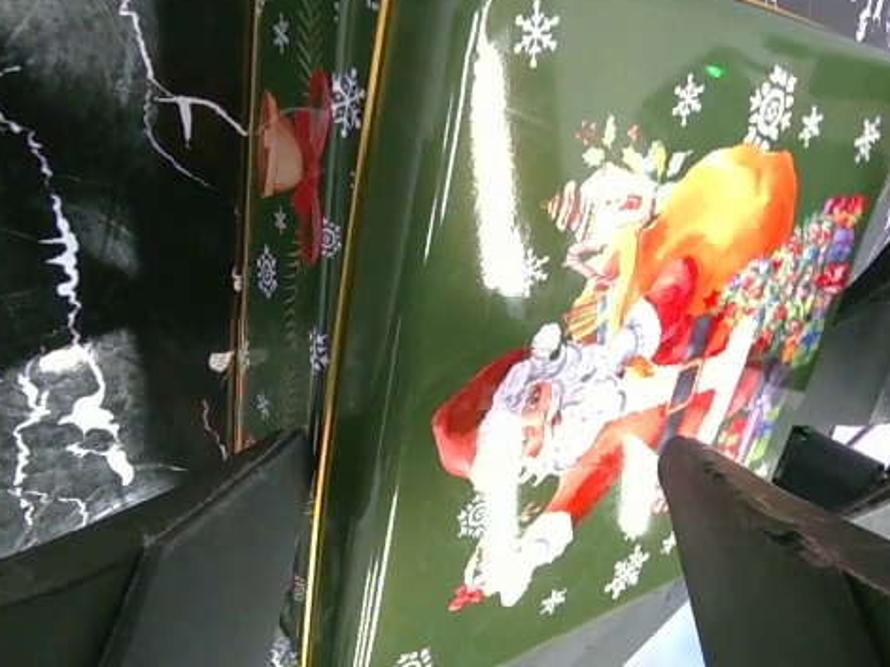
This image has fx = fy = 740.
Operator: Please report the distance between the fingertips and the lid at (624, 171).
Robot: About 61 millimeters
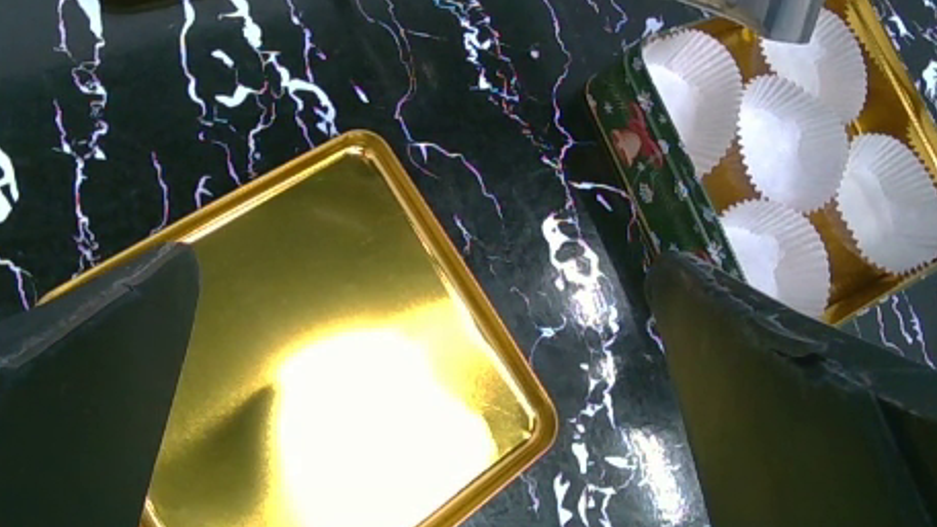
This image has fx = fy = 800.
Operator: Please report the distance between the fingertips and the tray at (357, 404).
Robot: About 227 millimeters
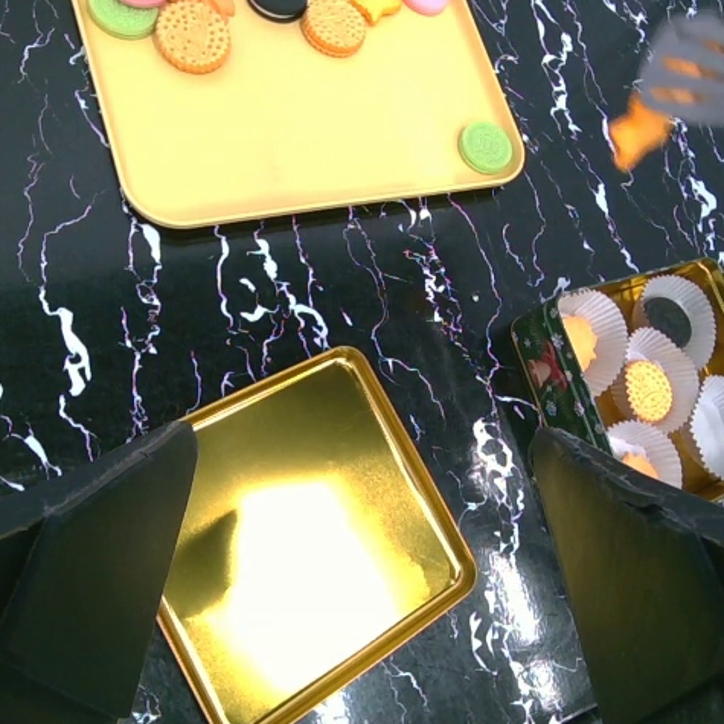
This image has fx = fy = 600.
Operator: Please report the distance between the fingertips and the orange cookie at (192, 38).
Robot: About 369 millimeters
